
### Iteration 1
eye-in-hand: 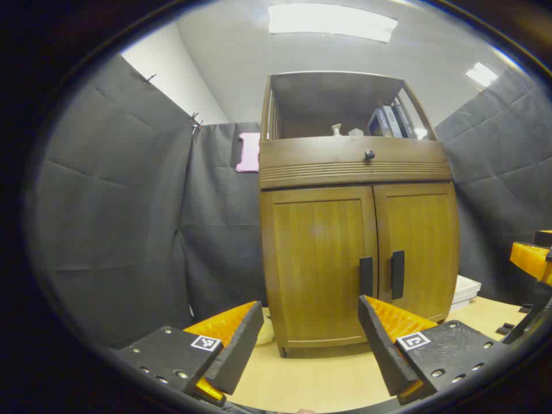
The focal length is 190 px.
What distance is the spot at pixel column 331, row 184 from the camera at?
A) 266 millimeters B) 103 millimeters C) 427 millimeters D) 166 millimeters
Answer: A

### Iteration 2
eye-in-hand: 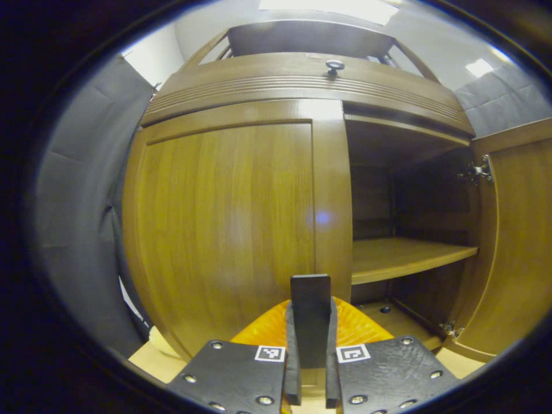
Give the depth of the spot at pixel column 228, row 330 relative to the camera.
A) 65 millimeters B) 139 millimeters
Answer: B
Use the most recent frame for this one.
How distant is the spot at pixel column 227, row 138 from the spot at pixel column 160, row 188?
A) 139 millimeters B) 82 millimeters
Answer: B
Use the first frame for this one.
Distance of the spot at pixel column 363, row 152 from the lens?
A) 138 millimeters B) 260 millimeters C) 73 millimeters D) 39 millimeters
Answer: B

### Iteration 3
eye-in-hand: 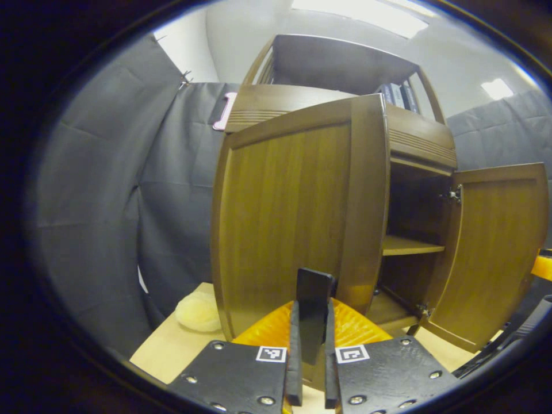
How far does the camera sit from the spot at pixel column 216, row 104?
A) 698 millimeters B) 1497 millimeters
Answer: A
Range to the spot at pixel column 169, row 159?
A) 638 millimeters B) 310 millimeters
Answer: A
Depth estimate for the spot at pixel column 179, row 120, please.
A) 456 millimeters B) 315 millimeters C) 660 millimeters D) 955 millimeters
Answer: C

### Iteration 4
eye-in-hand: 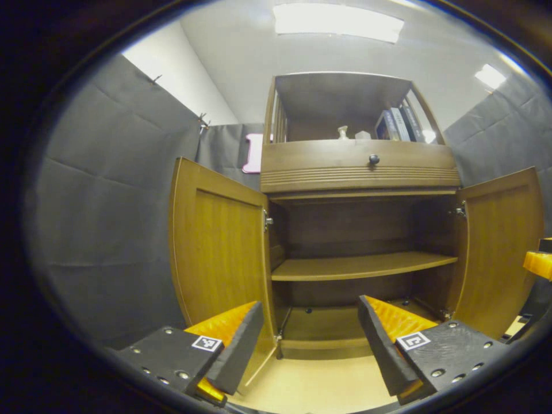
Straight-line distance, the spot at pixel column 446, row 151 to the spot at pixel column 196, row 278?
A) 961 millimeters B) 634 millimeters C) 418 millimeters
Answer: B
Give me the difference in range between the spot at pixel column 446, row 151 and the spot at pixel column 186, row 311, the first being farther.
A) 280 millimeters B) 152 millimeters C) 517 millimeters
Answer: B
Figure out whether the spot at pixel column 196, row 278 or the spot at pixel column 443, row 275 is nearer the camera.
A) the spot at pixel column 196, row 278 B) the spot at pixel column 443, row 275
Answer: A
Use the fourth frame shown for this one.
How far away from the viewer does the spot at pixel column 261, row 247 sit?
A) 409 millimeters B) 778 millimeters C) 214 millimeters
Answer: A
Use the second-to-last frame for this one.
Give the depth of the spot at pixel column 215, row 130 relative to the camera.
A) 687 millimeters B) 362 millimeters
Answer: A
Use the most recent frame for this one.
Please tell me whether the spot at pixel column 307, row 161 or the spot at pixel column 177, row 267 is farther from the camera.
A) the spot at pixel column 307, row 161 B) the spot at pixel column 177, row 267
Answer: A
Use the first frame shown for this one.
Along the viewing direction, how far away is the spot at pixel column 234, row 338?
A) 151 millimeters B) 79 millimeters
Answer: B
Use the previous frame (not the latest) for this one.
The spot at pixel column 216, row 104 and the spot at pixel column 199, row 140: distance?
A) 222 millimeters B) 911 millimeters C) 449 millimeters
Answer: A
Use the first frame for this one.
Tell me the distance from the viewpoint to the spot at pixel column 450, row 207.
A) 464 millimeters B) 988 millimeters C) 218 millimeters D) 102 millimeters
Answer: C
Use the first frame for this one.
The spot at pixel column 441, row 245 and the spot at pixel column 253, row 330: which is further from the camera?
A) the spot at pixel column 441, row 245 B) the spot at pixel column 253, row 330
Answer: A
